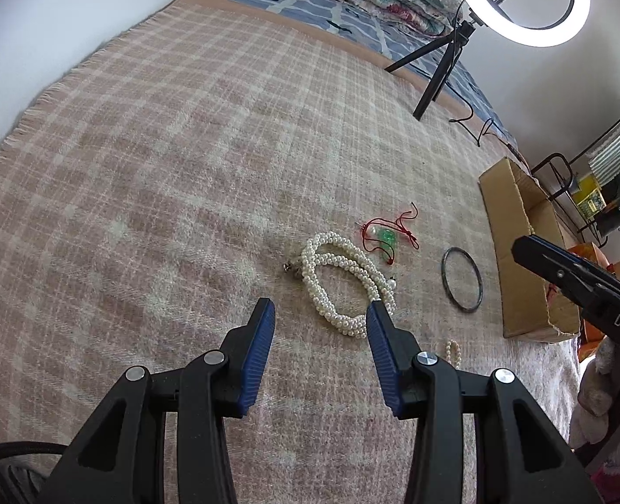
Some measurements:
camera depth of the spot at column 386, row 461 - 5.9 inches
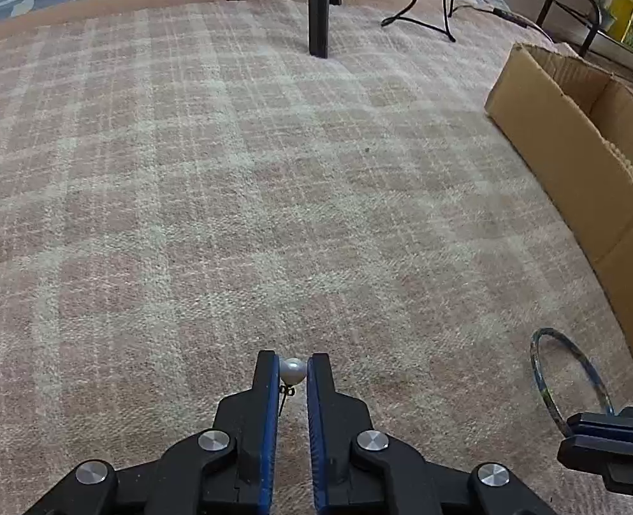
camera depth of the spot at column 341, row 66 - 10.9 inches
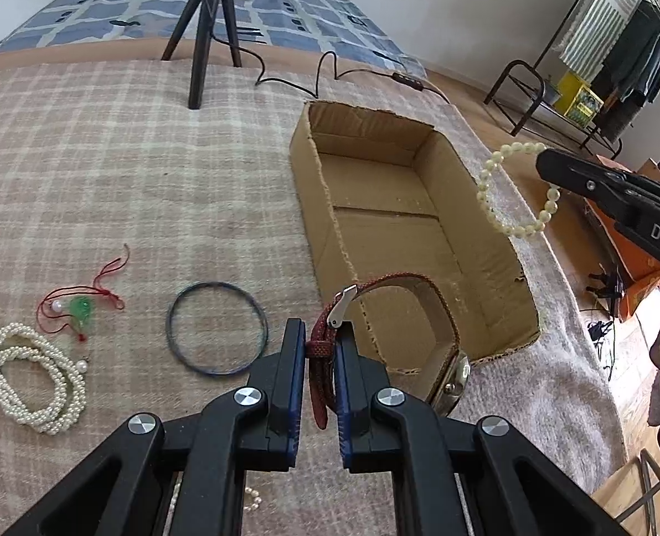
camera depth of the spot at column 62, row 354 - 6.6 inches
